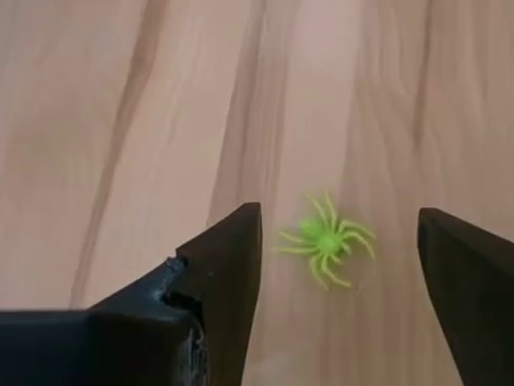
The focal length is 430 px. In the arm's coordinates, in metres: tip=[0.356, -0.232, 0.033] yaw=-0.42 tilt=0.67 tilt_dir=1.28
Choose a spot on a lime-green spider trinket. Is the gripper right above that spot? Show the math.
Lime-green spider trinket: at (325, 239)
Spot straight below the gripper: (335, 239)
Offset right in the image ≈ -0.004 m
Offset up in the image ≈ 0.001 m
Image right, in the arm's axes = (cos(yaw), sin(yaw)) = (cos(-0.42), sin(-0.42)) = (0.913, -0.408)
Image up, in the arm's axes = (-sin(yaw), cos(yaw)) = (0.408, 0.913)
Move = offset right × image right + offset up × image up = -0.004 × (0.913, -0.408) + 0.001 × (0.408, 0.913) = (-0.003, 0.003) m
Goal = tip + move = (0.356, -0.232) + (-0.003, 0.003) = (0.353, -0.229) m
Length of the move = √((-0.003)² + 0.003²) = 0.004 m
Lined up (within 0.02 m)? 0.004 < 0.02, so yes
